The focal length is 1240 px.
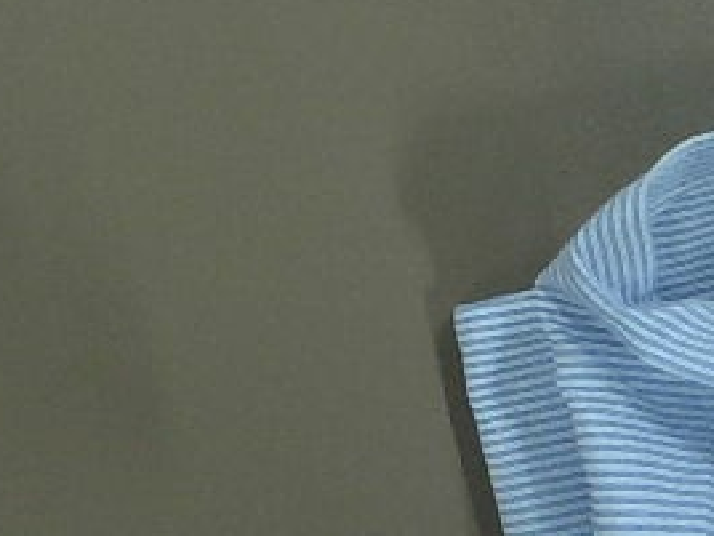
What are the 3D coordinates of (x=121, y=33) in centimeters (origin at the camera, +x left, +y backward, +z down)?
(5.6, -29.3, -5.6)

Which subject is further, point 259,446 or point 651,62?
point 651,62

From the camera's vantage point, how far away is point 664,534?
10.65 inches

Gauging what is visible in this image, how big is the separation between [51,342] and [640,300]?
0.433ft

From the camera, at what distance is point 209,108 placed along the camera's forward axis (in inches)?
11.52

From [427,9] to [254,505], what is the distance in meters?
0.12

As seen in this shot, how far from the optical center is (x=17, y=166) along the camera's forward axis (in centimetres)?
28.6

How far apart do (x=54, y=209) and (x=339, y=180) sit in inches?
2.60

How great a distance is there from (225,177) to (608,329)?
9.5 centimetres

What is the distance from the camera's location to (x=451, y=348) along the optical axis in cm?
29.0

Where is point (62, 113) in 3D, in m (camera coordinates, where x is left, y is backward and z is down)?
(0.069, -0.289, -0.036)

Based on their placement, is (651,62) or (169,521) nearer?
(169,521)

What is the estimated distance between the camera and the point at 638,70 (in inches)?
11.98

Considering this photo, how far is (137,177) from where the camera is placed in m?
0.29

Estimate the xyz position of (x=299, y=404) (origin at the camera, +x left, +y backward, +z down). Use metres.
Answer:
(0.013, -0.285, 0.030)

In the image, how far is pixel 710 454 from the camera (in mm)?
275

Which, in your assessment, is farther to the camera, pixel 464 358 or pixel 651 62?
pixel 651 62

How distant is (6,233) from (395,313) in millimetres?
91

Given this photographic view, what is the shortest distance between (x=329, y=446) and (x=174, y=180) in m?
0.07

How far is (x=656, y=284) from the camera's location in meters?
0.28

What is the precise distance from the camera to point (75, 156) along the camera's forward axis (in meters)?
0.29
